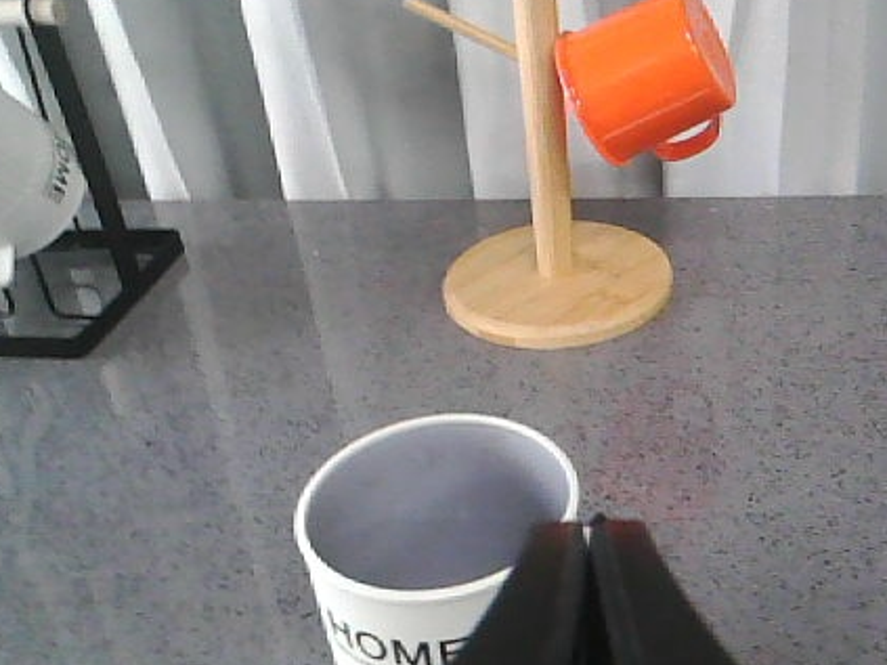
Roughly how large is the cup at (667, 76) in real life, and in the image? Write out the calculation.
Physical size ≈ 8.2 cm
Edge pixels: (578, 116), (726, 51)
Size in the image = sqrt((726 - 578)^2 + (116 - 51)^2) = 162 px
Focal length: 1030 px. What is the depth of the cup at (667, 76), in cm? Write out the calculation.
Depth = focal length * physical size / size in the image = 1030 * 8.2 / 162 = 52.1 cm
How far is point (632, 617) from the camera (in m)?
0.089
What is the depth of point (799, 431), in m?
0.474
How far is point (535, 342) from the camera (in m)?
0.545
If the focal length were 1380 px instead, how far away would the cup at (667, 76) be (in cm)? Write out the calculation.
Depth = focal length * physical size / size in the image = 1380 * 8.2 / 162 = 69.9 cm
